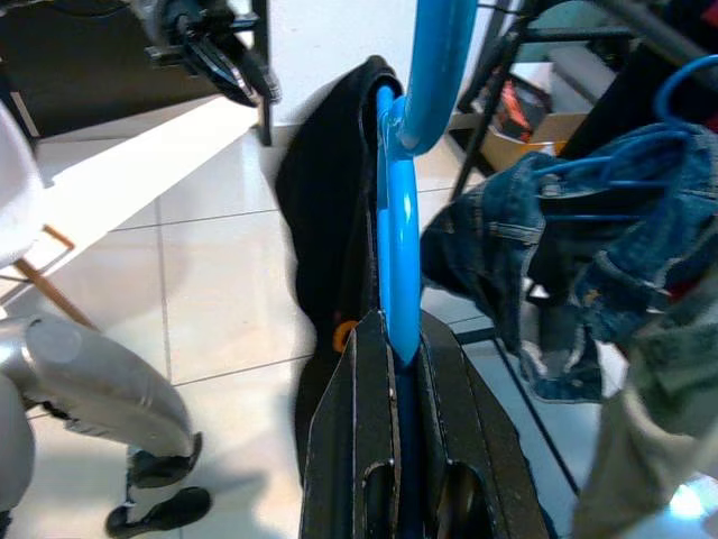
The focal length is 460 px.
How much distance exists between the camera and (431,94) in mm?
71

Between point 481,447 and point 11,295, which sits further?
point 11,295

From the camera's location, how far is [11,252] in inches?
31.38

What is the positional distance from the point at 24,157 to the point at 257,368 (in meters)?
0.668

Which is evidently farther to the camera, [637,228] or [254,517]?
[254,517]

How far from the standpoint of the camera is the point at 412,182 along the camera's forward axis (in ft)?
0.296

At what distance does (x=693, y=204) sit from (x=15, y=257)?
99.4 centimetres

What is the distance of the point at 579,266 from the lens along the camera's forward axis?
460 millimetres

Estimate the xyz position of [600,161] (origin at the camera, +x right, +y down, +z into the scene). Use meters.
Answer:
(0.215, -0.090, 0.399)

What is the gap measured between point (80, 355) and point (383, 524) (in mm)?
501

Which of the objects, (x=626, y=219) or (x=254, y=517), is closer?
(x=626, y=219)

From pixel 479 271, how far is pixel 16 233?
831mm

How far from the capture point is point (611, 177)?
0.402 metres

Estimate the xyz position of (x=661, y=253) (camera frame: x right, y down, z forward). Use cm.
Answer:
(26.2, -0.8, 38.9)

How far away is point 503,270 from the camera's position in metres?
0.449

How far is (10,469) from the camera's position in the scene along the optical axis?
0.356 m

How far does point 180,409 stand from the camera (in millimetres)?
631
